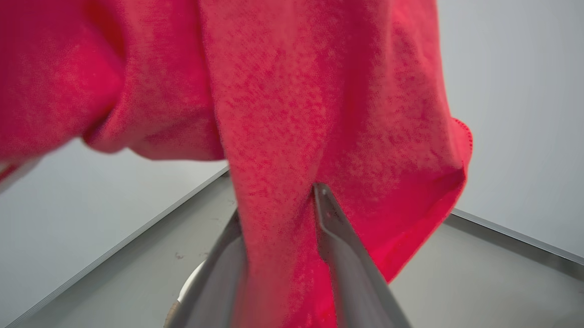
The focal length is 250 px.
In terms of distance to the camera, which is greater: the point at (x=95, y=214) or the point at (x=516, y=254)?
The point at (x=516, y=254)

distance from camera to the point at (x=553, y=70), in inches?
15.2 in

Which has the larger depth value, the point at (x=538, y=168) or the point at (x=514, y=231)?
The point at (x=514, y=231)

From the camera, how far is the point at (x=536, y=301), in inches?
20.0 in

Distance of the point at (x=143, y=318) from the lens, in inches?
18.7 in

How far is the point at (x=516, y=254) from the point at (x=514, y=231), in inches?
4.1 in

What distance separates the point at (x=553, y=70) from the point at (x=538, y=168), in inches?
7.1 in

